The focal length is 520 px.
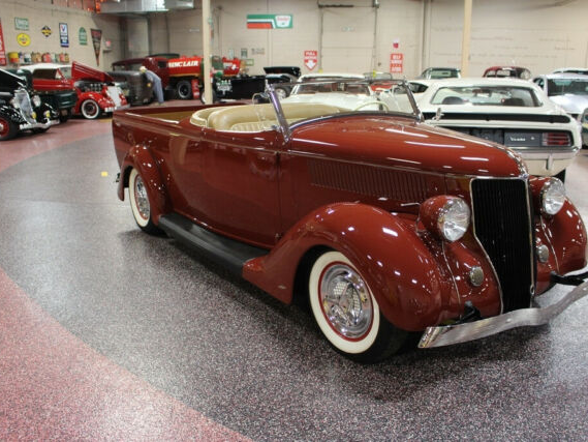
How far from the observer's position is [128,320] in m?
3.14

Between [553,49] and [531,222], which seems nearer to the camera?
[531,222]

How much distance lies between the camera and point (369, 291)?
2446mm

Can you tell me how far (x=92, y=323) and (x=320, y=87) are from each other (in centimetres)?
210

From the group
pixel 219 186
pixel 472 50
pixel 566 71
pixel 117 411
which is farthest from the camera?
pixel 472 50

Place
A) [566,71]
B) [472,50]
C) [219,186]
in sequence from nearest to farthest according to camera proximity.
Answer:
[219,186], [566,71], [472,50]

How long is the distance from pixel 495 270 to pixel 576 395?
25.7 inches

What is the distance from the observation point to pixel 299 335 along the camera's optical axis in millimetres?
2937

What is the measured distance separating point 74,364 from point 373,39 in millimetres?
21313

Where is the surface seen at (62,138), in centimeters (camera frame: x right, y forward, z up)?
(-489, 1108, 175)

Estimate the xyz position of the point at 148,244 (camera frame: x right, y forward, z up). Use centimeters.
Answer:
(-126, 453, -21)

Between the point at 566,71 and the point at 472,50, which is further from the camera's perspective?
the point at 472,50

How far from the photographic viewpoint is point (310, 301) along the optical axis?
9.35ft

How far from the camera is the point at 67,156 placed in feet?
29.2

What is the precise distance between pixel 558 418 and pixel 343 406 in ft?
2.98

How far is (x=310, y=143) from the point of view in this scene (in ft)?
9.74

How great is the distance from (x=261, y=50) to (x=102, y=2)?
6656mm

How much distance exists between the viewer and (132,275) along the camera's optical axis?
12.6ft

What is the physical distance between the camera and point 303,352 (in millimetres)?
2761

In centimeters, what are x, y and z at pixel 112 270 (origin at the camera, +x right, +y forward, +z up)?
(-137, 394, -37)

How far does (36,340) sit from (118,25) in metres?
23.0

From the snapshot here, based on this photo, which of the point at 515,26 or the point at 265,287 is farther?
the point at 515,26

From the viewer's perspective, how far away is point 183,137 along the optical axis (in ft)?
12.9
